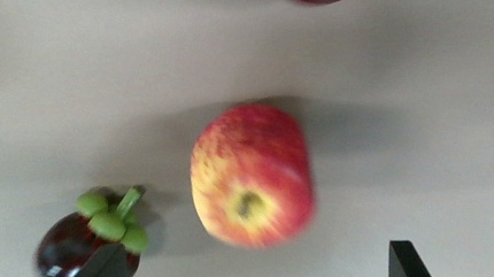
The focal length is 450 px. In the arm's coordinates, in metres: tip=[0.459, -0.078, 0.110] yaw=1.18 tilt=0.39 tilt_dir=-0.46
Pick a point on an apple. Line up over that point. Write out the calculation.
Apple: at (251, 164)
Where the gripper would land: (271, 146)
Error right in the picture ≈ -0.009 m
Error up in the picture ≈ -0.004 m
Picture right, in the arm's axes = (cos(yaw), sin(yaw)) = (cos(1.18), sin(1.18)) = (0.381, 0.925)
Picture up, in the arm's axes = (-sin(yaw), cos(yaw)) = (-0.925, 0.381)
Move = error right · picture right + error up · picture up = -0.009 · (0.381, 0.925) + (-0.004) · (-0.925, 0.381) = (0.000, -0.010) m
Target = tip + move = (0.459, -0.078) + (0.000, -0.010) = (0.459, -0.088) m
Distance to move = √(0.000² + (-0.010)²) = 0.010 m
Lined up before the move (within 0.02 m)? 0.010 < 0.02, so yes
